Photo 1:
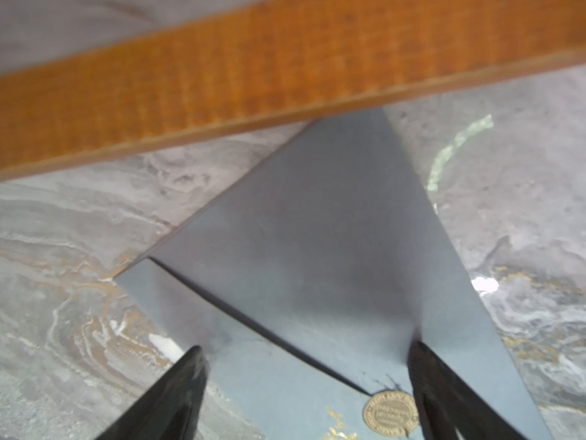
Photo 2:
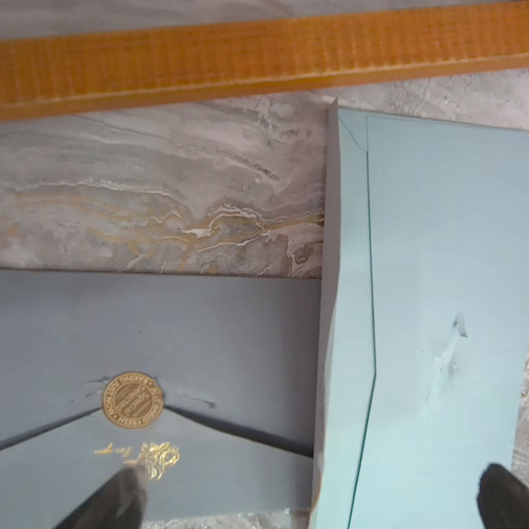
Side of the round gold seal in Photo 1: right.
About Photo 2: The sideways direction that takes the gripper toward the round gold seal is left.
